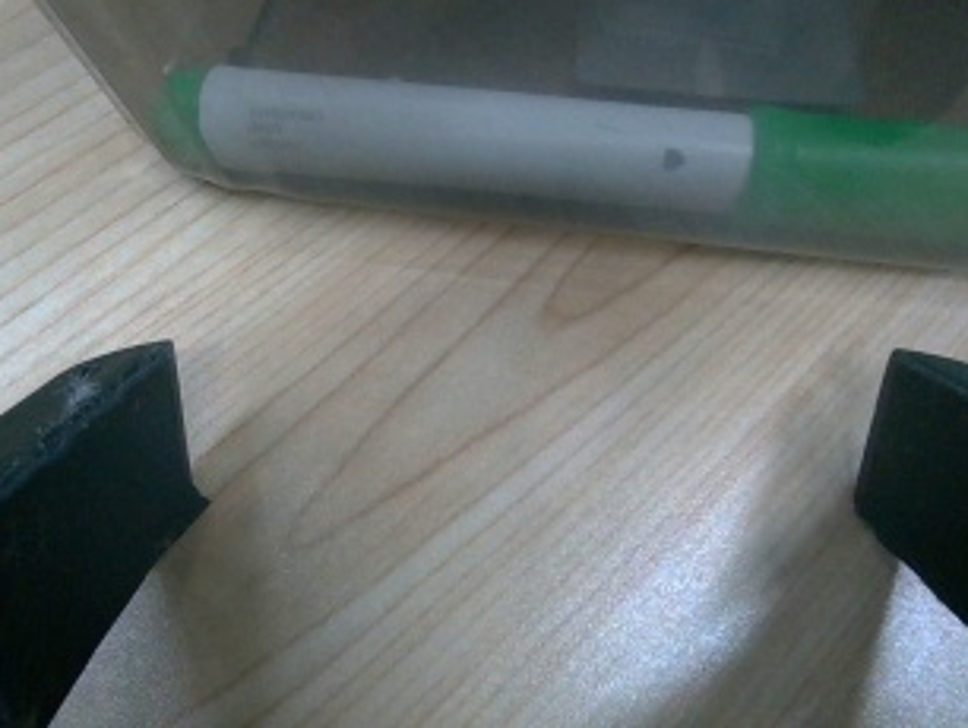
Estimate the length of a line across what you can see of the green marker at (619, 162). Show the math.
Physical size: about 1.4 cm
Edge pixels: (615, 204), (625, 107)
Apparent size = sqrt((625 - 615)^2 + (204 - 107)^2) = 98 px
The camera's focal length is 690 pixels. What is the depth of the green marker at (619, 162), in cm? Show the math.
Depth = focal length * physical size / apparent size = 690 * 1.4 / 98 = 9.9 cm
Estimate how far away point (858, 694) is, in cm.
8.8
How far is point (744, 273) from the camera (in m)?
0.114
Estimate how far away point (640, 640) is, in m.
0.091
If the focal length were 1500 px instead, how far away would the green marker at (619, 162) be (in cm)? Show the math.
Depth = focal length * physical size / apparent size = 1500 * 1.4 / 98 = 21.4 cm
